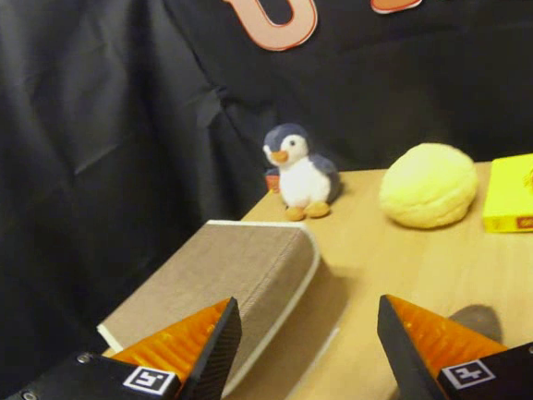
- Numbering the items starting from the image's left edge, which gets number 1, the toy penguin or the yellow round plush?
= the toy penguin
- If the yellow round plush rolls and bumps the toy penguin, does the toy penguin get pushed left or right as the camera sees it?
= left
